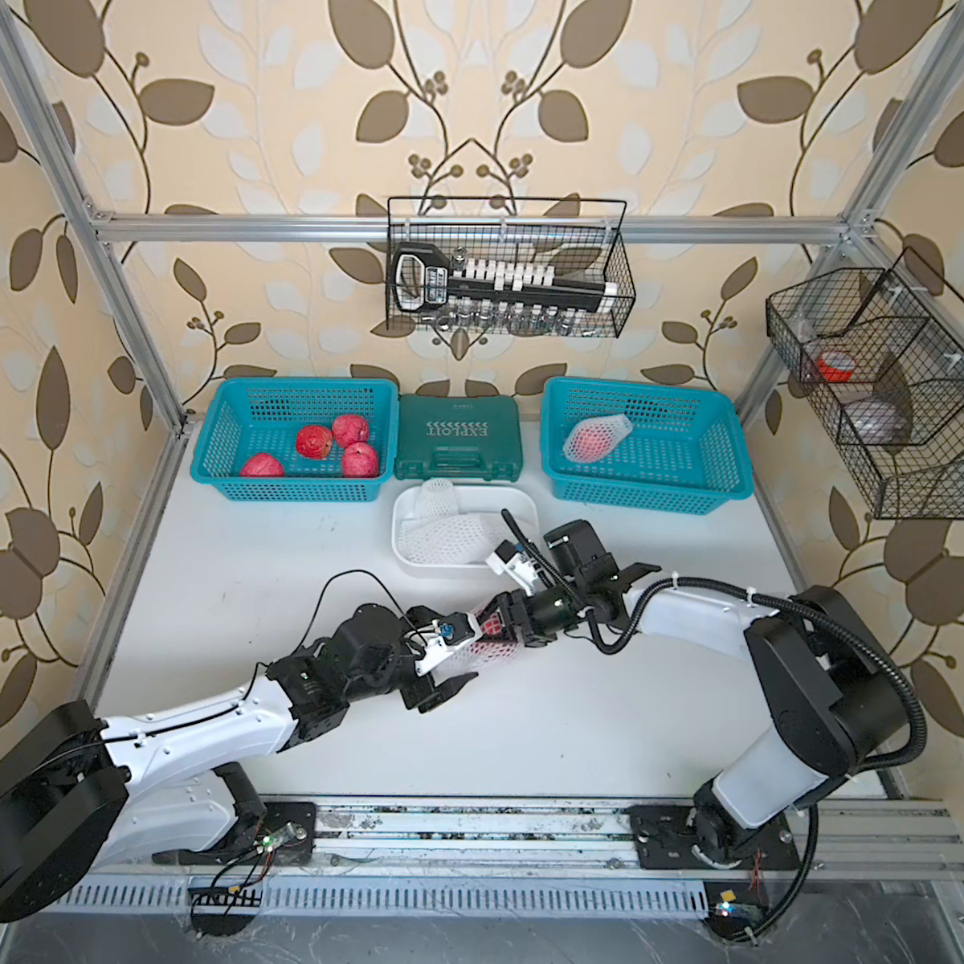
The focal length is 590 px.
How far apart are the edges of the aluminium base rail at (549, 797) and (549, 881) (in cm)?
9.3
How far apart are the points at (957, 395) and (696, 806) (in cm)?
58.5
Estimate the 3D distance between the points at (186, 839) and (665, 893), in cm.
56.2
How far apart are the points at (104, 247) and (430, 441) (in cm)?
63.6
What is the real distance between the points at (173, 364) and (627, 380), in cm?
90.8
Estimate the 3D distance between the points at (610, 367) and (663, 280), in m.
0.197
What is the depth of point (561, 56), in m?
0.774
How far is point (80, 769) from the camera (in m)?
0.474
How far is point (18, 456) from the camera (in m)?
0.790
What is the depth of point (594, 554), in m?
0.749
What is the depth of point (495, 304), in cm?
89.0
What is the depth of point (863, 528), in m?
0.934
